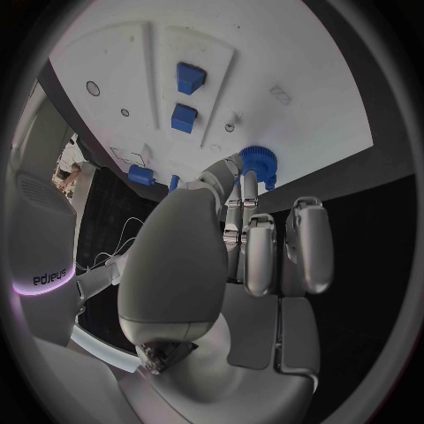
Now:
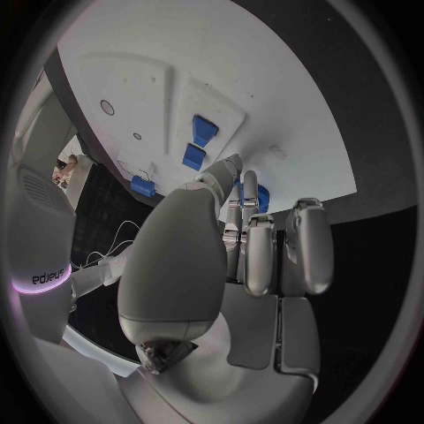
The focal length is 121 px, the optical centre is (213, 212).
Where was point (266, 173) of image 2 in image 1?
[270, 130]
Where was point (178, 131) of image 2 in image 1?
[164, 90]
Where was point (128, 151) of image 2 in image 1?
[120, 136]
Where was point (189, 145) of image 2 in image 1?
[177, 105]
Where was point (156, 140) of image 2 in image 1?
[144, 111]
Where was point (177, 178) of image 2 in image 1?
[174, 158]
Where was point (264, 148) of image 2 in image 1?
[264, 94]
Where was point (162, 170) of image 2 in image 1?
[157, 151]
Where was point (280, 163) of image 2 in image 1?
[285, 112]
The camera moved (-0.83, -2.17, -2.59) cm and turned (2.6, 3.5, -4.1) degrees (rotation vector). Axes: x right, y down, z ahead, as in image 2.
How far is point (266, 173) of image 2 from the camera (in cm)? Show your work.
In image 1: (270, 130)
Lens distortion: too large to triangulate
Depth ≈ 14.2 cm
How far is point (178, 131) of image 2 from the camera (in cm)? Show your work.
In image 1: (164, 90)
Lens distortion: too large to triangulate
Depth ≈ 11.0 cm
